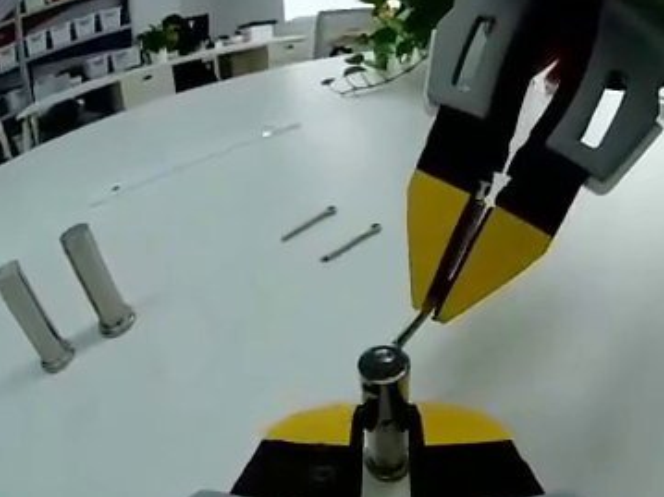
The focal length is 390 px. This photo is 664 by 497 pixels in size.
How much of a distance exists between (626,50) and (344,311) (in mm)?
175

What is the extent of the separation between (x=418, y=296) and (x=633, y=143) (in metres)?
0.085

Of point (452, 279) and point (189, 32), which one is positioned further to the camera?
point (189, 32)

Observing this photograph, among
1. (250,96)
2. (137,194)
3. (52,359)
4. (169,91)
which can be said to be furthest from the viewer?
(169,91)

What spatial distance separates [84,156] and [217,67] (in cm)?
346.0

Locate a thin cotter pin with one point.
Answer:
[409,331]

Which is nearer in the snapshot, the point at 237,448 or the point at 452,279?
the point at 452,279

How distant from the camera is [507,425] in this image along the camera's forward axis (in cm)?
13.7

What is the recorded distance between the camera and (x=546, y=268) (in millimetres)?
216

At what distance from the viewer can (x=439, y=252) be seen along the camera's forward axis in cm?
12.1

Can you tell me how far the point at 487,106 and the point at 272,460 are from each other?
111 mm

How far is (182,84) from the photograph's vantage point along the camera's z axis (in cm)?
320.8

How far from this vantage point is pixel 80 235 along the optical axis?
0.178m

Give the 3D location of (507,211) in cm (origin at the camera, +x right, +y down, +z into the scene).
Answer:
(5.1, -1.1, 10.6)

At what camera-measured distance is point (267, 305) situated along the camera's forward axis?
21.7cm

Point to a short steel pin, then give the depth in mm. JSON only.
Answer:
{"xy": [385, 401], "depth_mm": 103}

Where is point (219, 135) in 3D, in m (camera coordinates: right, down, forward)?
(-0.160, -0.154, 0.515)

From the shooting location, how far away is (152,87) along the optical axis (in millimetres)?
2464

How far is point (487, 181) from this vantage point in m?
0.118
